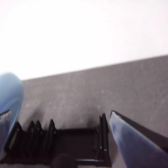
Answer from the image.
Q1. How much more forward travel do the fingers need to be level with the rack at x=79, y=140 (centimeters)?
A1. 29.3 centimeters

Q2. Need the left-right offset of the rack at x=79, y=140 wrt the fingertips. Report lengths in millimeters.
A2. Right: 60 millimeters

